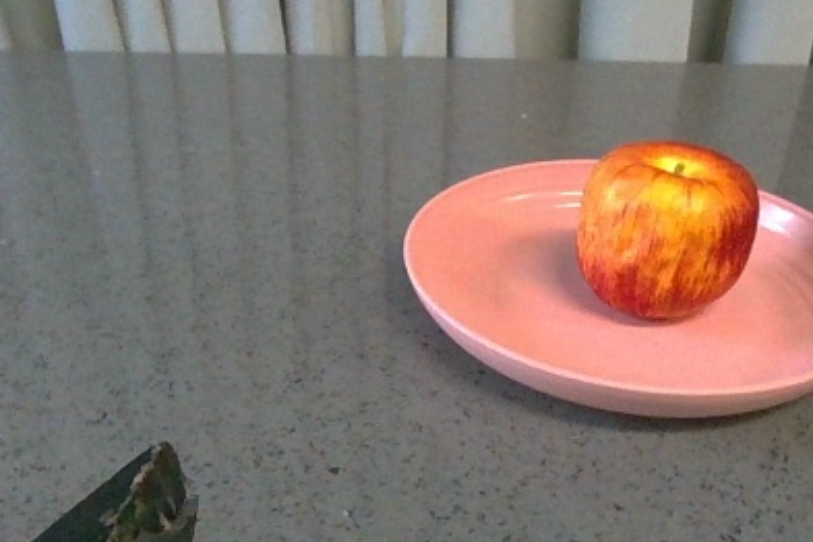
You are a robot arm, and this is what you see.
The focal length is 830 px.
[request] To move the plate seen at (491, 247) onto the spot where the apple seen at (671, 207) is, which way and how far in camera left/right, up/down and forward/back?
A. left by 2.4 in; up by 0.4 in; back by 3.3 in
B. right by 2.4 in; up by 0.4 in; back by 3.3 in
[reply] B
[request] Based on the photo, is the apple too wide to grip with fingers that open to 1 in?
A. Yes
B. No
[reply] A
